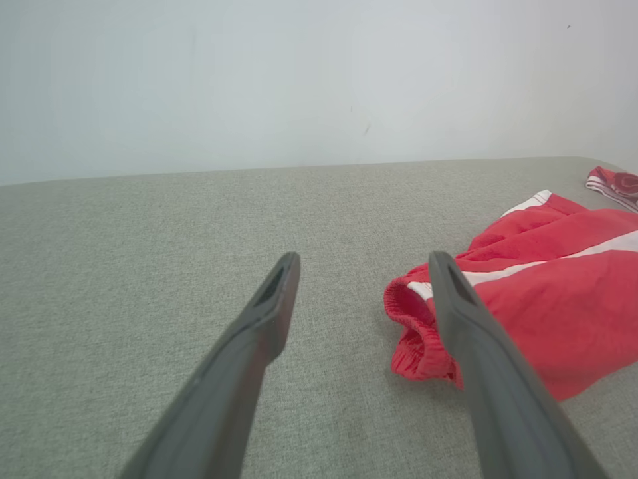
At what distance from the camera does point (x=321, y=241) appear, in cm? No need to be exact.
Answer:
I'd estimate 30 cm.
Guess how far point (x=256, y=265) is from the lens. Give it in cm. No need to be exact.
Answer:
I'd estimate 27 cm.
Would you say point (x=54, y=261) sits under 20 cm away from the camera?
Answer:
no
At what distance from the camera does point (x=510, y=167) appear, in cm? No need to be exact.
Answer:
Roughly 46 cm from the viewpoint.
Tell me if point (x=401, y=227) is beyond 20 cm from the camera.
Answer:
yes
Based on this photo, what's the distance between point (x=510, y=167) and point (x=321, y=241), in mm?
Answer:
Around 357 mm, point to point.
